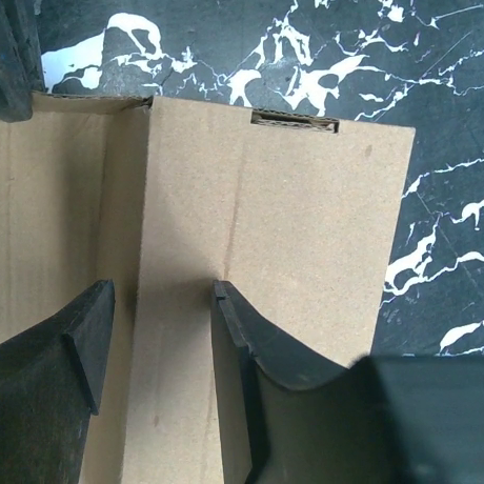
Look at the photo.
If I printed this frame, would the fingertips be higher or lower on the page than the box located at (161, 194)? lower
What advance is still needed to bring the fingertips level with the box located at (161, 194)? 1.4 cm
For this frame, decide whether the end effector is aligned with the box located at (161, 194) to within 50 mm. yes
